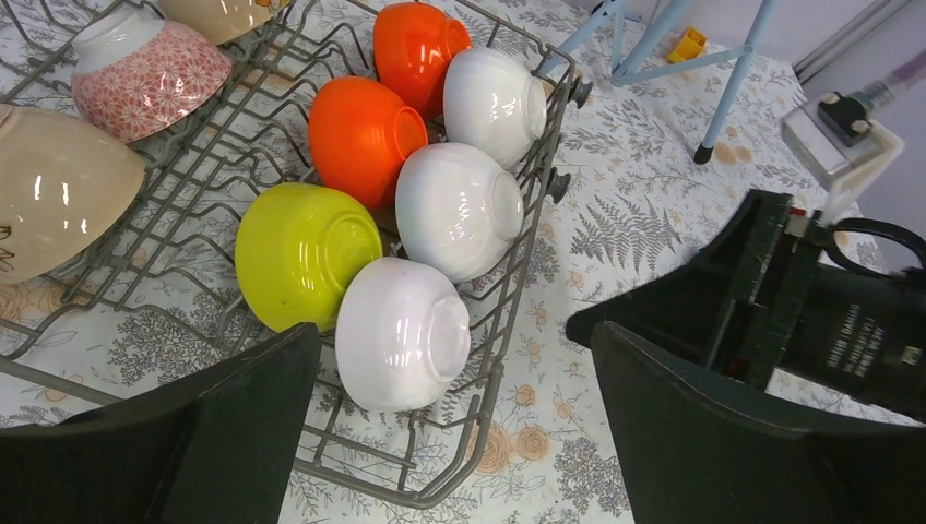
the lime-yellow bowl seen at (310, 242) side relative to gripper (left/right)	Left
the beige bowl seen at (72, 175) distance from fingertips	27 cm
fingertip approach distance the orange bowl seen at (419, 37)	34 cm
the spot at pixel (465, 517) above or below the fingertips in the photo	Below
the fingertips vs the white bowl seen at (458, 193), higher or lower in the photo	Lower
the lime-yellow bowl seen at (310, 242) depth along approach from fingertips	12 cm
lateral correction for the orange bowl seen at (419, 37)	Left
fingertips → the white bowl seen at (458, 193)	21 cm
